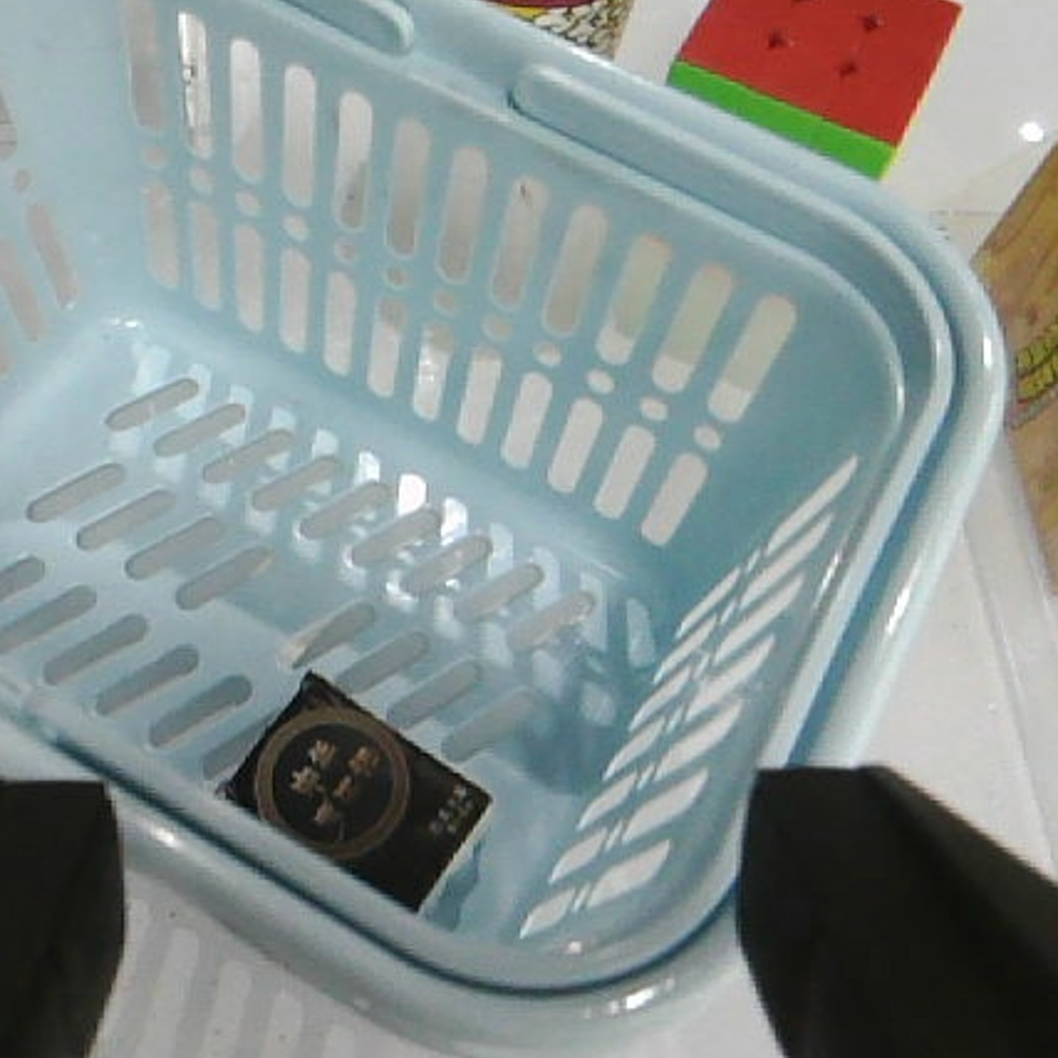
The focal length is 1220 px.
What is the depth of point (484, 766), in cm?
41.2
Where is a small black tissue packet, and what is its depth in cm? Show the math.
Pixel: (333, 779)
Endpoints: (265, 731), (454, 862)
Size in the image = √((454 − 265)² + (862 − 731)²) = 230 px
Physical size ≈ 7.1 cm
Distance from the camera = focal length × physical size ÷ size in the image = 1220 × 7.1 ÷ 230 = 37.7 cm
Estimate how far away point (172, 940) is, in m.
0.390
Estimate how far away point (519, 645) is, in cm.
43.5
